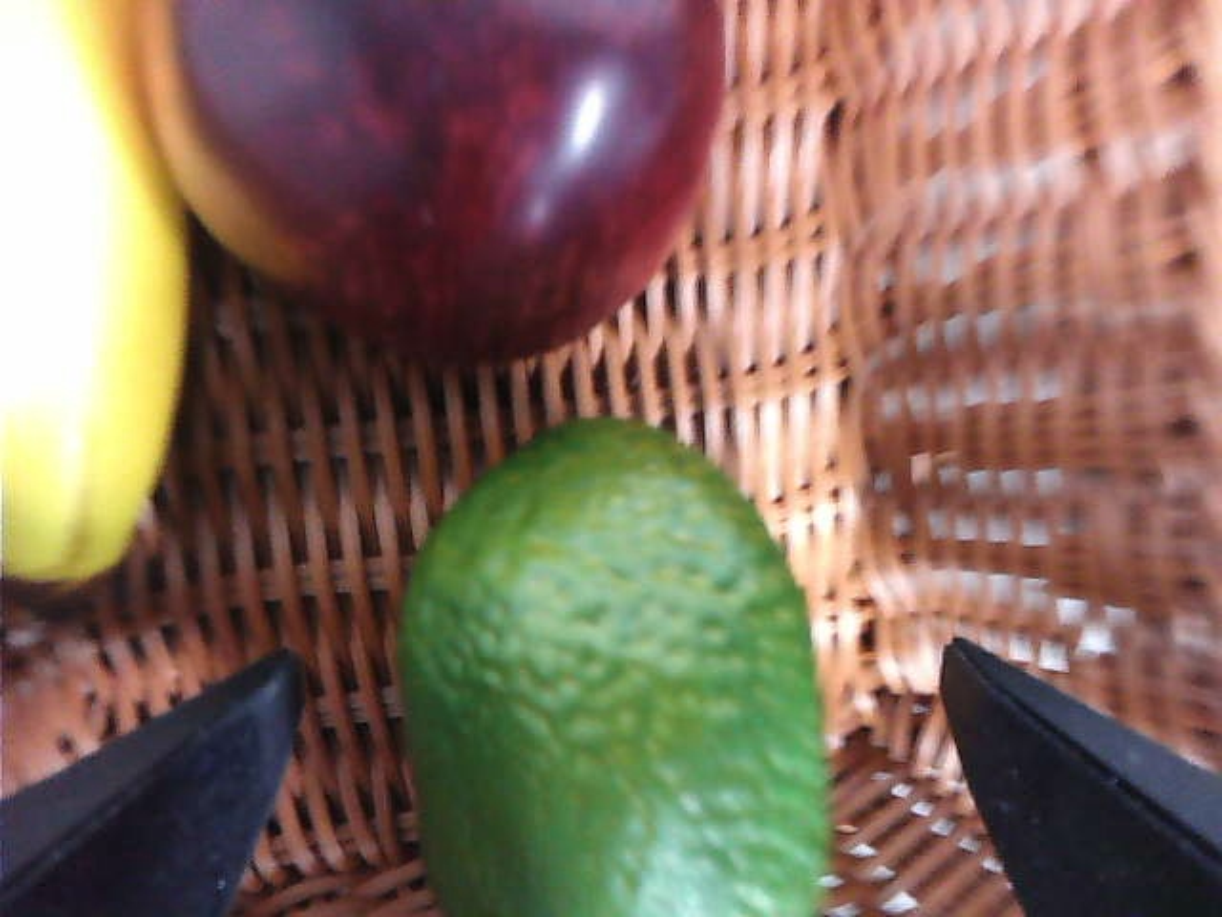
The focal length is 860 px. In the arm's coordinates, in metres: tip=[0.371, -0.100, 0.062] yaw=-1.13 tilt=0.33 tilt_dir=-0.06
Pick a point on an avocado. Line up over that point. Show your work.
Avocado: at (611, 709)
Where the gripper would land: (632, 667)
Error right in the picture ≈ -0.006 m
Error up in the picture ≈ 0.003 m
Picture right, in the arm's axes = (cos(yaw), sin(yaw)) = (cos(-1.13), sin(-1.13)) = (0.427, -0.904)
Picture up, in the arm's axes = (-sin(yaw), cos(yaw)) = (0.904, 0.427)
Move = error right × picture right + error up × picture up = -0.006 × (0.427, -0.904) + 0.003 × (0.904, 0.427) = (0.000, 0.007) m
Goal = tip + move = (0.371, -0.100) + (0.000, 0.007) = (0.371, -0.093) m
Length of the move = √(0.000² + 0.007²) = 0.007 m
Already lined up (within 0.02 m)? 0.007 < 0.02, so yes
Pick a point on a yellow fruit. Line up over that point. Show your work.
Yellow fruit: at (67, 287)
Where the gripper would land: (632, 667)
Error right in the picture ≈ -0.067 m
Error up in the picture ≈ 0.052 m
Picture right, in the arm's axes = (cos(yaw), sin(yaw)) = (cos(-1.13), sin(-1.13)) = (0.427, -0.904)
Picture up, in the arm's axes = (-sin(yaw), cos(yaw)) = (0.904, 0.427)
Move = error right × picture right + error up × picture up = -0.067 × (0.427, -0.904) + 0.052 × (0.904, 0.427) = (0.018, 0.083) m
Goal = tip + move = (0.371, -0.100) + (0.018, 0.083) = (0.389, -0.017) m
Length of the move = √(0.018² + 0.083²) = 0.085 m
Already lined up (within 0.02 m)? 0.085 ≥ 0.02, so no
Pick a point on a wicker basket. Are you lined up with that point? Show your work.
Wicker basket: at (993, 344)
Where the gripper would land: (632, 667)
Error right in the picture ≈ 0.054 m
Error up in the picture ≈ 0.046 m
Picture right, in the arm's axes = (cos(yaw), sin(yaw)) = (cos(-1.13), sin(-1.13)) = (0.427, -0.904)
Picture up, in the arm's axes = (-sin(yaw), cos(yaw)) = (0.904, 0.427)
Move = error right × picture right + error up × picture up = 0.054 × (0.427, -0.904) + 0.046 × (0.904, 0.427) = (0.065, -0.029) m
Goal = tip + move = (0.371, -0.100) + (0.065, -0.029) = (0.436, -0.129) m
Length of the move = √(0.065² + (-0.029)²) = 0.071 m
Lined up (within 0.02 m)? 0.071 ≥ 0.02, so no
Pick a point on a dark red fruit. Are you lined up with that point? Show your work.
Dark red fruit: at (442, 155)
Where the gripper would land: (632, 667)
Error right in the picture ≈ -0.023 m
Error up in the picture ≈ 0.062 m
Picture right, in the arm's axes = (cos(yaw), sin(yaw)) = (cos(-1.13), sin(-1.13)) = (0.427, -0.904)
Picture up, in the arm's axes = (-sin(yaw), cos(yaw)) = (0.904, 0.427)
Move = error right × picture right + error up × picture up = -0.023 × (0.427, -0.904) + 0.062 × (0.904, 0.427) = (0.046, 0.047) m
Goal = tip + move = (0.371, -0.100) + (0.046, 0.047) = (0.417, -0.053) m
Length of the move = √(0.046² + 0.047²) = 0.066 m
Lined up (within 0.02 m)? 0.066 ≥ 0.02, so no
